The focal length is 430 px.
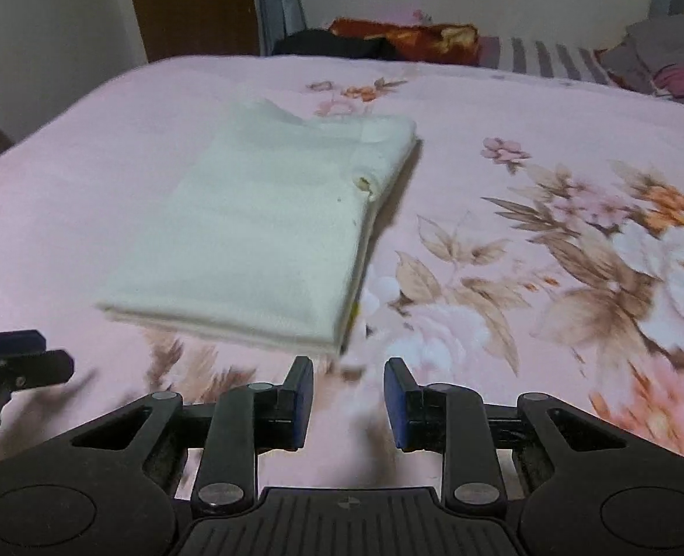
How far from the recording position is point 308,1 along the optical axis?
1702mm

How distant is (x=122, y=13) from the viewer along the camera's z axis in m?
1.914

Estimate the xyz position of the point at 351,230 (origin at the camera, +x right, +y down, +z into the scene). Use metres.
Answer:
(0.006, -0.029, 0.269)

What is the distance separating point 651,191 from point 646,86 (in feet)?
3.793

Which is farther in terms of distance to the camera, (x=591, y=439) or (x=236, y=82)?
(x=236, y=82)

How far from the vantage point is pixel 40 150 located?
19.19 inches

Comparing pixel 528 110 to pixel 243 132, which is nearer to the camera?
pixel 243 132

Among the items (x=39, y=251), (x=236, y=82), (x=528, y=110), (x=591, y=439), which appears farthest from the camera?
(x=236, y=82)

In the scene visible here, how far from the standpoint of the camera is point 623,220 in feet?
0.929

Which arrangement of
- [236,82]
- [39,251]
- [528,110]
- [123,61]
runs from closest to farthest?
[39,251] < [528,110] < [236,82] < [123,61]

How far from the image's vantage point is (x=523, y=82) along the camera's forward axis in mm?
501

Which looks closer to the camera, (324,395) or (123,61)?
(324,395)

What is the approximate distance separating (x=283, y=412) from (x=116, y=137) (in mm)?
510

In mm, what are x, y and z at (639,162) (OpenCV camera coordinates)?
(291, -110, 341)

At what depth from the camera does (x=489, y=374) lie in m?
0.209

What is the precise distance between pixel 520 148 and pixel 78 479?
40.8 centimetres

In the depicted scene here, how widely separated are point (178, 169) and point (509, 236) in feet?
1.002

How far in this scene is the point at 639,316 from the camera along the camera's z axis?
22.0cm

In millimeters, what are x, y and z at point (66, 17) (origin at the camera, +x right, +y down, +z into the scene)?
(-1445, -1326, 1611)

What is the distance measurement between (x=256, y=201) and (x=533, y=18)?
5.845 feet

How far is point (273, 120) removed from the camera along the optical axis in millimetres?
379

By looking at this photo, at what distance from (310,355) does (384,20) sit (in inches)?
73.97

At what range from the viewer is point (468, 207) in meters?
0.309
